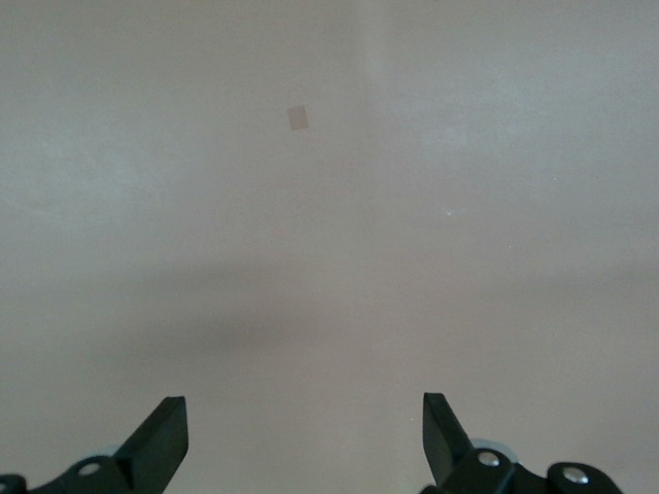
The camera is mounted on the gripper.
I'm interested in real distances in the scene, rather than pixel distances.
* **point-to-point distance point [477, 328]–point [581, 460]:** 27.4 cm
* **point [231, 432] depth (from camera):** 61.9 cm
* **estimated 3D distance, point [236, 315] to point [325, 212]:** 20.1 cm
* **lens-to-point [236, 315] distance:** 58.6 cm
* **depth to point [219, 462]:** 62.8 cm
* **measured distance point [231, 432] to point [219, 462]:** 5.7 cm
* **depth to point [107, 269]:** 58.0 cm
